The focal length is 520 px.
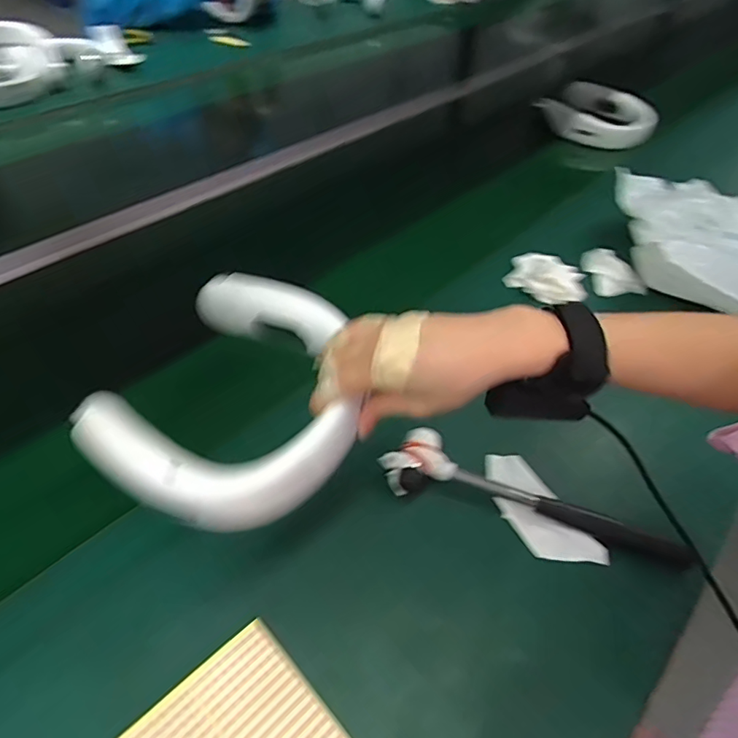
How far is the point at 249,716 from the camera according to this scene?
35.1 cm

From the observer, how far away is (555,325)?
0.33 metres

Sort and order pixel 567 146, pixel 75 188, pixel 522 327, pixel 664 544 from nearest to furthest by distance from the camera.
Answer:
pixel 522 327 < pixel 664 544 < pixel 567 146 < pixel 75 188

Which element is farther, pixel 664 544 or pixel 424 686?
pixel 664 544

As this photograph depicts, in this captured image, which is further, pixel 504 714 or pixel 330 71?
pixel 330 71

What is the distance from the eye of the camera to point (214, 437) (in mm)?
758

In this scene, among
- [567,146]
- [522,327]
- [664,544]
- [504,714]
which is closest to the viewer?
[522,327]

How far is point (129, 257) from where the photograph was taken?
70.1 centimetres

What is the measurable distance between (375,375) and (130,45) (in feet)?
4.21

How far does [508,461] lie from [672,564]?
0.492 feet

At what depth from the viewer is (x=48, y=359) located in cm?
68.6

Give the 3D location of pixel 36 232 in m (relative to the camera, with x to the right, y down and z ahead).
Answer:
(-1.417, -0.580, 2.235)

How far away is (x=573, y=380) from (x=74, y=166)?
2.30 metres

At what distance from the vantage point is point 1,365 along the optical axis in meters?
0.66

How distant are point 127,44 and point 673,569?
4.726ft

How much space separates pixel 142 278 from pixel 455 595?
1.854ft

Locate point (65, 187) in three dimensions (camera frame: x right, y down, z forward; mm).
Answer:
(-1236, -739, 2138)

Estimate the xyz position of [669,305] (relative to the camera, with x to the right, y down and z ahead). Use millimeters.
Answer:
(389, -82, 680)

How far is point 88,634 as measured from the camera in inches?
14.67

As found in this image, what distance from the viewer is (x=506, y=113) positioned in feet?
4.24

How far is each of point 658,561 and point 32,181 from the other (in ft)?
8.00

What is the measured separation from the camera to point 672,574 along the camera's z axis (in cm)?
42.2

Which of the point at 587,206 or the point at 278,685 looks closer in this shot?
the point at 278,685
